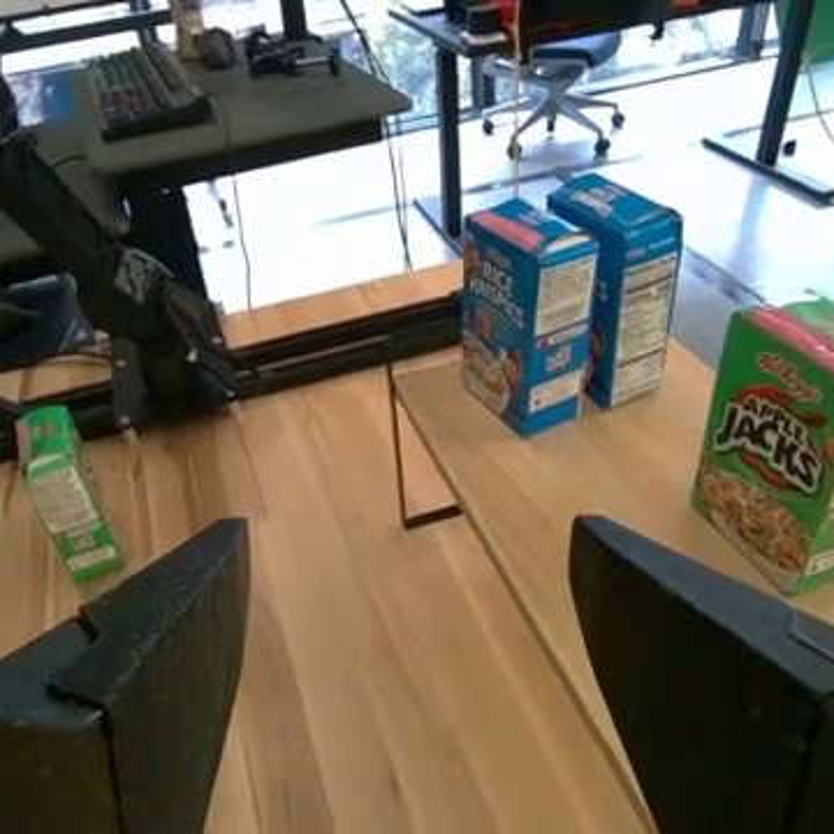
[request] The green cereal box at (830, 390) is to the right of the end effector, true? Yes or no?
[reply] yes
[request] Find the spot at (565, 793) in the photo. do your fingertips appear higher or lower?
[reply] higher
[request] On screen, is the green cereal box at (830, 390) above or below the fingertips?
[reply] above
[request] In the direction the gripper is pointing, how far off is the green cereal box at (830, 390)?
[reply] roughly 18.6 centimetres
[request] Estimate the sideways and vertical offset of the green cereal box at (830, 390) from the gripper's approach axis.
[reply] 18.1 centimetres right and 3.8 centimetres down
